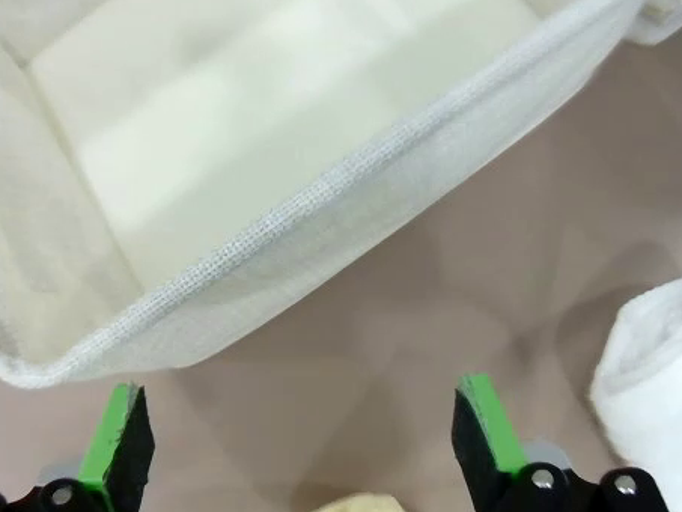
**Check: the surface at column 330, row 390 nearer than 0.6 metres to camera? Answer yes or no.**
yes

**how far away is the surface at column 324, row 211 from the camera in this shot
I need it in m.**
0.140 metres

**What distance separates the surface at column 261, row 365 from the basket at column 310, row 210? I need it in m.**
0.154 metres

